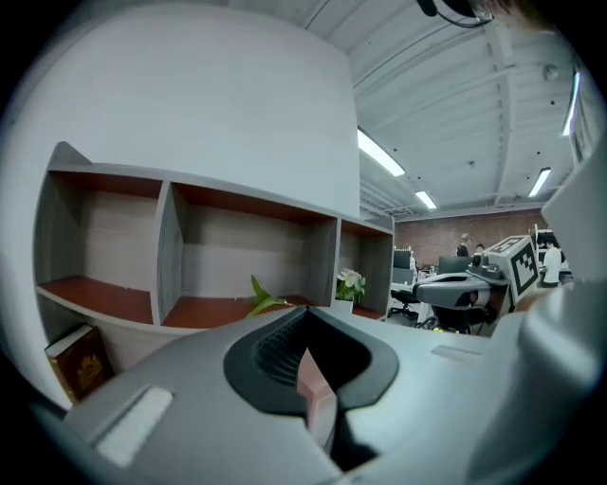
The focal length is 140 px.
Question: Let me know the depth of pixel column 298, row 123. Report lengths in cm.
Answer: 40.7 cm

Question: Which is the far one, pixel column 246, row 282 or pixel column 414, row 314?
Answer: pixel column 414, row 314

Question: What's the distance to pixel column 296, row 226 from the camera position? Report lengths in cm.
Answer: 39.4 cm

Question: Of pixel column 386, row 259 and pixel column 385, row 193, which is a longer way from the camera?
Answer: pixel column 385, row 193

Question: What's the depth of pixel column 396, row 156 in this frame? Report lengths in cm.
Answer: 203.0 cm

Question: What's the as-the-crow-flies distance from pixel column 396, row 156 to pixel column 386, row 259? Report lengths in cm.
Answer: 256.5 cm

